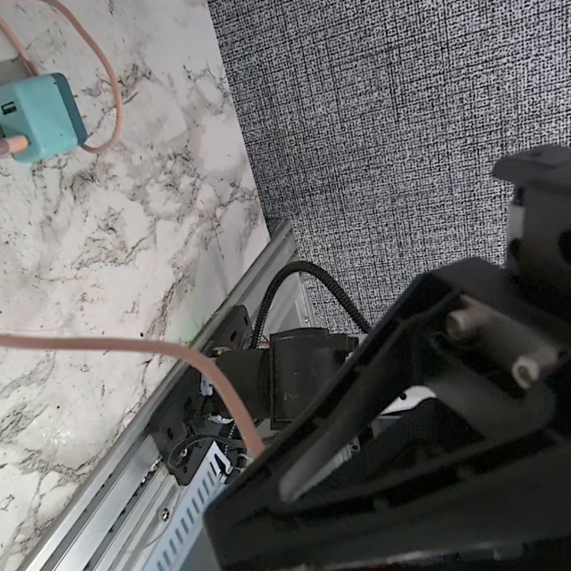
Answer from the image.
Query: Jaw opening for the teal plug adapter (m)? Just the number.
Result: 0.047
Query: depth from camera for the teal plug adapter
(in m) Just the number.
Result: 0.309
